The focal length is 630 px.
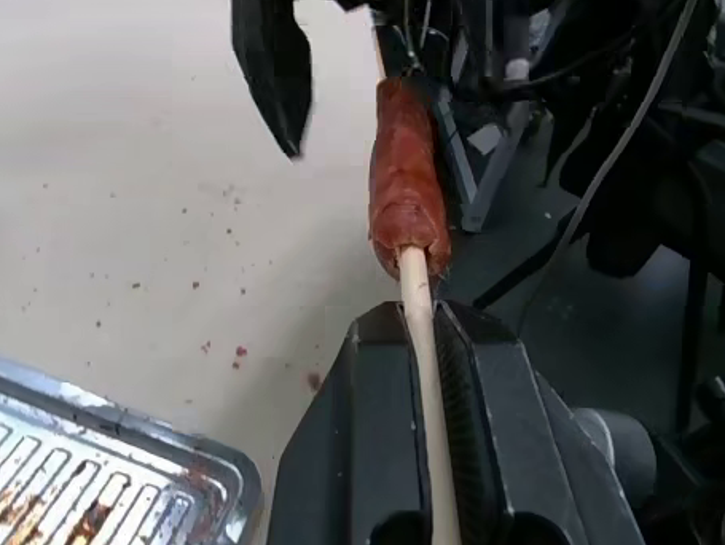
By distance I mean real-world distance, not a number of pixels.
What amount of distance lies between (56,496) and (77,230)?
164 mm

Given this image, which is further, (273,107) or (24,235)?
(24,235)

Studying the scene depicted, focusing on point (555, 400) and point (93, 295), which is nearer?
point (555, 400)

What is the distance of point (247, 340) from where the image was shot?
0.31 meters

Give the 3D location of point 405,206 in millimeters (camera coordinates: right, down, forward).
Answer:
(9, -13, 125)

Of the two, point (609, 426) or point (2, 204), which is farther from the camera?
point (609, 426)

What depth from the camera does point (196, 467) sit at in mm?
245

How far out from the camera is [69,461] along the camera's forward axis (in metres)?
0.24

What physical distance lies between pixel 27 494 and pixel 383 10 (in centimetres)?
21.8

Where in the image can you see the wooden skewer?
(424, 378)

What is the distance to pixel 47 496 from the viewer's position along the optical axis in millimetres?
224

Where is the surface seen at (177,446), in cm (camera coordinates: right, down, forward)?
(-7.3, 6.9, 24.8)

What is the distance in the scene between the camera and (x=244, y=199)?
0.40 m

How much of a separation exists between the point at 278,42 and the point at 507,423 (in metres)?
0.17

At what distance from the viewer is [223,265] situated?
1.136 ft

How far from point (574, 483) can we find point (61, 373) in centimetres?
25.8

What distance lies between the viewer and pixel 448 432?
0.08 metres

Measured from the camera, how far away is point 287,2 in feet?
0.70
